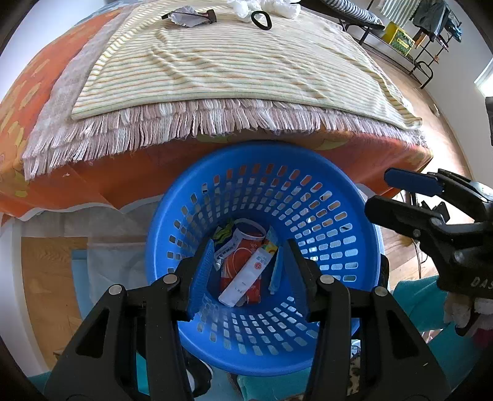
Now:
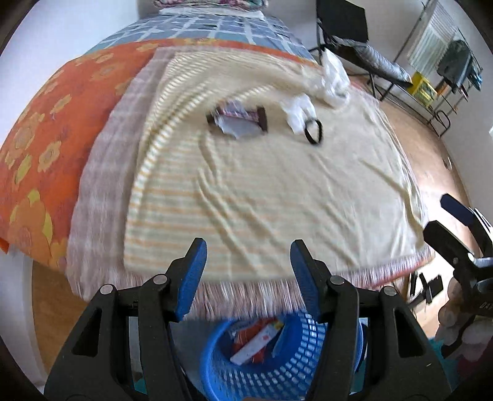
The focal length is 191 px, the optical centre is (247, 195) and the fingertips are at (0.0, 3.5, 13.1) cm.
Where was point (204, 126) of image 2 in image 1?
[160, 26]
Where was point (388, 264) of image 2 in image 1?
[373, 120]
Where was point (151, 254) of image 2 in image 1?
[100, 97]
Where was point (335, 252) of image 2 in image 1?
[297, 85]
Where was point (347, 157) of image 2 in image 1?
[302, 39]
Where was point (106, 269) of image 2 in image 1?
[56, 129]
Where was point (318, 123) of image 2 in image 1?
[265, 14]
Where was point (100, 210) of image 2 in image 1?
[65, 93]
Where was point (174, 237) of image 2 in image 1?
[124, 82]
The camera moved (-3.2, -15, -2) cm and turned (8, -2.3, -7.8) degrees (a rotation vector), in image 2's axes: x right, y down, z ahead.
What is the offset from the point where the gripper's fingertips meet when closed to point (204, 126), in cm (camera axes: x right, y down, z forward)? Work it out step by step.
In image 1: (160, 26)
Lens distortion: too large to triangulate
Estimated depth ≈ 23.7 cm
Right of the camera ≈ -5.7 cm
Down from the camera ≈ -9.1 cm
From the fingertips = (right, down, depth) − fingertips = (-5.7, -9.1, 23.7) − (0.0, 3.5, 13.1) = (-5.7, -12.6, 10.6) cm
If I closed now, would that point be between the fingertips? no
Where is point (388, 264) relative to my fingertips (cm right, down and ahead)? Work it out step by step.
In image 1: (373, 120)
Lens distortion: too large to triangulate
Estimated depth ≈ 21.7 cm
Right of the camera ≈ 21.5 cm
Down from the camera ≈ 10.5 cm
From the fingertips = (right, down, depth) − fingertips = (21.5, 10.5, 21.7) − (0.0, 3.5, 13.1) = (21.5, 7.0, 8.6) cm
If I closed now, would that point be between the fingertips? no
